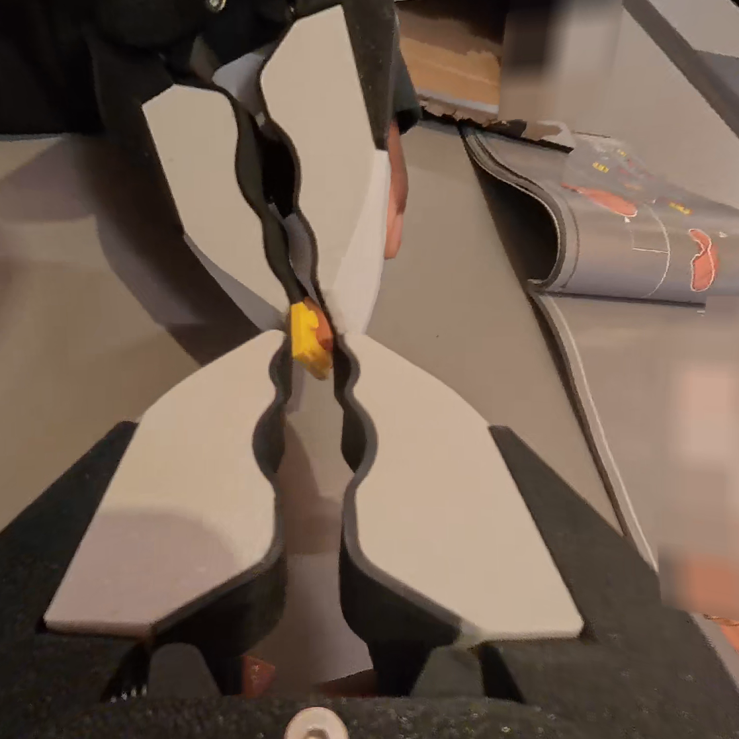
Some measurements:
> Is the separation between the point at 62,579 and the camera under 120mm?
Yes
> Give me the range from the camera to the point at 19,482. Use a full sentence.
The estimated depth of the point at 19,482 from the camera is 159mm.
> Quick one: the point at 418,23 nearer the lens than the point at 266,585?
No
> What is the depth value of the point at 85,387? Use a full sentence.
The point at 85,387 lies at roughly 183mm from the camera.
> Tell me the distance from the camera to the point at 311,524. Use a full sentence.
Judging by eye, the point at 311,524 is 182mm from the camera.
